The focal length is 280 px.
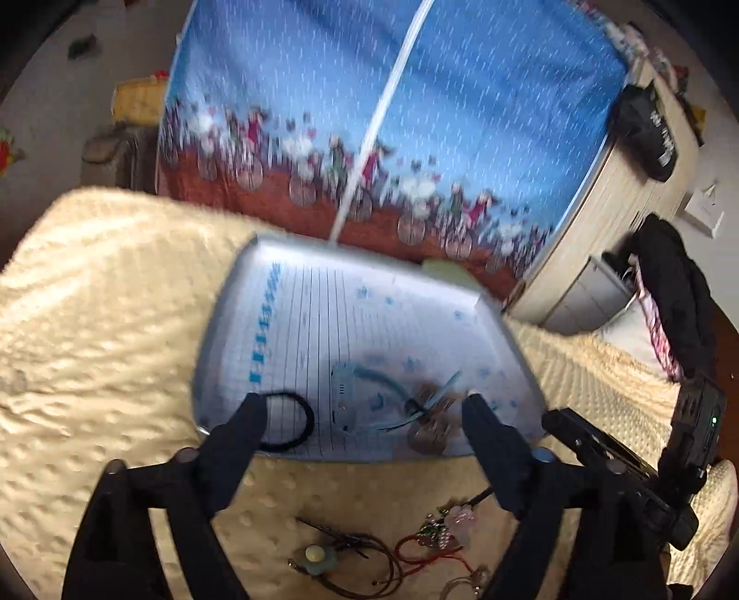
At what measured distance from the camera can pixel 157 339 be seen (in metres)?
0.185

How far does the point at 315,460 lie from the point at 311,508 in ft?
0.121

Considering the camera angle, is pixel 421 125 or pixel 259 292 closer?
pixel 259 292

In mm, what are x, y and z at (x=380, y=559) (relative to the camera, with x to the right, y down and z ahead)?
(11, 166, 146)

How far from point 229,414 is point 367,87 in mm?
836

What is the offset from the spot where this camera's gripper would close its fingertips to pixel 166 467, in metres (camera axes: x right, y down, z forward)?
(-0.059, 0.009, -0.069)

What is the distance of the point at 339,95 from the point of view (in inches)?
23.81

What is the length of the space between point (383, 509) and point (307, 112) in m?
0.877

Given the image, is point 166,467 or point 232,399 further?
point 232,399

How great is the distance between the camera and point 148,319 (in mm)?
189

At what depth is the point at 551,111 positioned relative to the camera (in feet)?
1.838

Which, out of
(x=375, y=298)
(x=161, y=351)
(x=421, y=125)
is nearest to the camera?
(x=161, y=351)

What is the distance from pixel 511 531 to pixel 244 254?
39.2cm

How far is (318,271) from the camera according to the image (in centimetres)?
34.6

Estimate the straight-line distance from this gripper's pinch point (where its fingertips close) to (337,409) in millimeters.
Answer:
103

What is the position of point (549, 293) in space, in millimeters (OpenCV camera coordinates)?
(847, -130, 1103)

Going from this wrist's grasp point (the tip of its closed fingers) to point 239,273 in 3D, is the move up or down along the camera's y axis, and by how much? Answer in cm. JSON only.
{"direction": "up", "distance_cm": 8.3}

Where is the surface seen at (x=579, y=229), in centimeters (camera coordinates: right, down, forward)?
(89.6, -38.4, 88.8)

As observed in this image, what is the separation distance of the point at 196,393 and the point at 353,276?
244 mm

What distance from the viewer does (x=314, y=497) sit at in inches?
6.48

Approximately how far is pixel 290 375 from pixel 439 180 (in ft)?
2.458

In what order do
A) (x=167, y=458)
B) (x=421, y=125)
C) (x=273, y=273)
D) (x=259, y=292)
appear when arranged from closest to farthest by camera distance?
1. (x=167, y=458)
2. (x=259, y=292)
3. (x=273, y=273)
4. (x=421, y=125)

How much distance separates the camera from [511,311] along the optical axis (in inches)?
47.01

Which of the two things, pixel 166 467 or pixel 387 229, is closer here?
pixel 166 467

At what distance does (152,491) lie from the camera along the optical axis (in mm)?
52

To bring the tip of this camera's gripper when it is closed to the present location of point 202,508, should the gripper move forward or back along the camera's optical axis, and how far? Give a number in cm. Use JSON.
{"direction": "back", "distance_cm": 7.9}

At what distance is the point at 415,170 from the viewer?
2.400ft
